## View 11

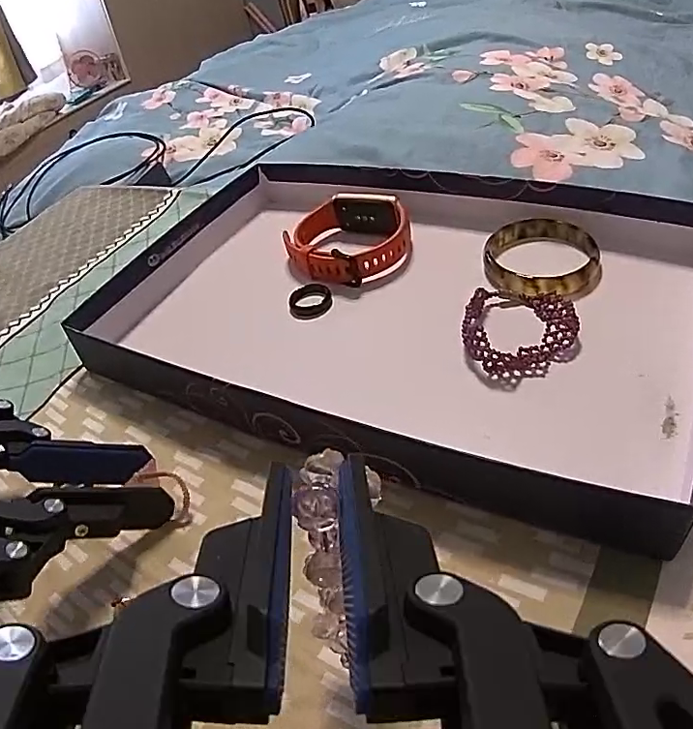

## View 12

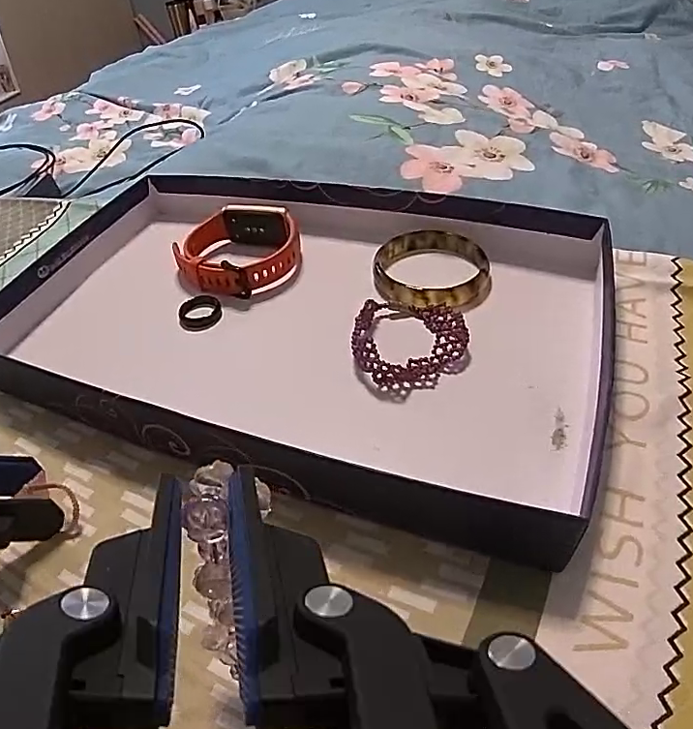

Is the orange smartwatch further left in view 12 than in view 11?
Yes
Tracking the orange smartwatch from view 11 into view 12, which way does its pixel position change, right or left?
Left
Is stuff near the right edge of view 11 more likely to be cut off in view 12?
No
